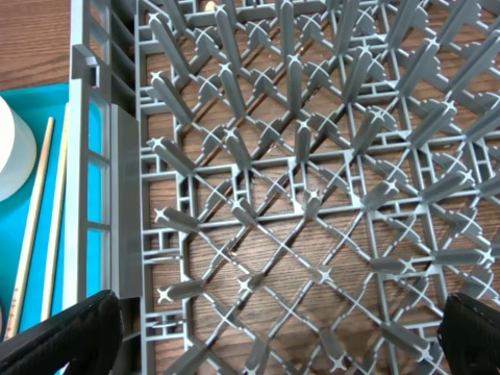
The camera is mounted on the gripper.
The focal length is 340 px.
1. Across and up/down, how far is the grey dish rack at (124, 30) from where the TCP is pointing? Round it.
15cm to the left, 7cm up
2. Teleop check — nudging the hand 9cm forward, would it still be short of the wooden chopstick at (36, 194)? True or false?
true
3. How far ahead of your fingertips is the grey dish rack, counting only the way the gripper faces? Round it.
29cm
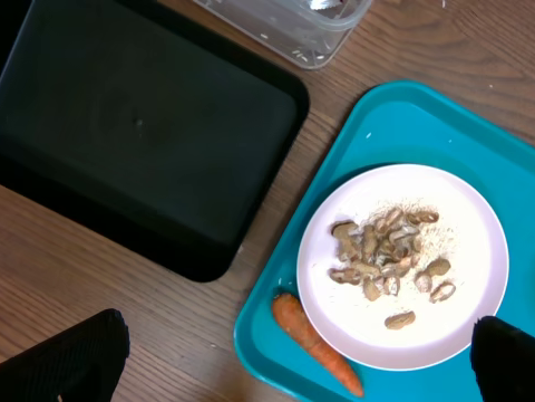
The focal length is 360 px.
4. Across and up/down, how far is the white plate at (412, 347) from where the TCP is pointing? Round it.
10cm to the right, 20cm down
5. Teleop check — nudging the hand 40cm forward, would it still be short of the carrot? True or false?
false
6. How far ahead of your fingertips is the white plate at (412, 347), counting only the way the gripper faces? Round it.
17cm
